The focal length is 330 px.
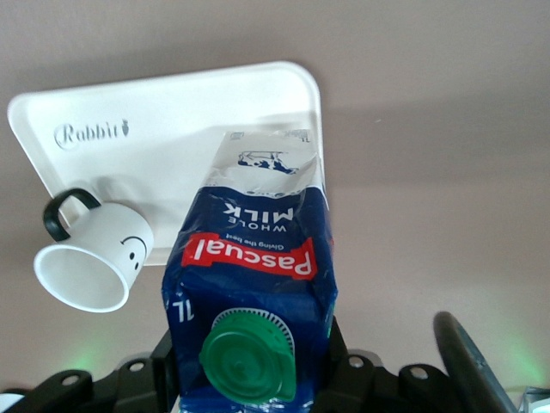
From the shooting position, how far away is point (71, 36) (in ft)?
0.958

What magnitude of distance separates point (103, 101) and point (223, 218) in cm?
25.6

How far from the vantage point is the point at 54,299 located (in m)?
0.503

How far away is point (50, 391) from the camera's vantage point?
99 millimetres

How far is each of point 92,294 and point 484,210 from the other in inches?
17.38

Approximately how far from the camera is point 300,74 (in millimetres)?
290

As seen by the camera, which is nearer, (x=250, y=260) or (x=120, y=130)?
(x=250, y=260)

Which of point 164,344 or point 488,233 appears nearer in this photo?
point 164,344

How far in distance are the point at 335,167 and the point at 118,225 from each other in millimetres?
240

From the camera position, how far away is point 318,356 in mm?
112

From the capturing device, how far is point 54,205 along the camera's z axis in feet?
1.066

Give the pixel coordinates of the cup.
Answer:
(94,258)

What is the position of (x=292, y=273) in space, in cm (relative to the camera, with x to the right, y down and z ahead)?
(0.5, 2.2, 11.1)

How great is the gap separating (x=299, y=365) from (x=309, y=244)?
4.1 cm

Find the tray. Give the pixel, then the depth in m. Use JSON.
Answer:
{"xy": [172, 128], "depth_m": 0.330}

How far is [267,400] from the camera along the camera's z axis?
0.111 metres

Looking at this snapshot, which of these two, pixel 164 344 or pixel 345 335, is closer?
pixel 164 344

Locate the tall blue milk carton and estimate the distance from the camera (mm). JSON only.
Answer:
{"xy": [251, 284], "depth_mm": 107}

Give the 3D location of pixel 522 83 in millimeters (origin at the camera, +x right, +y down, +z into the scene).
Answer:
(213, -107, 285)

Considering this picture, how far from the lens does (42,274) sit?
33.7 centimetres
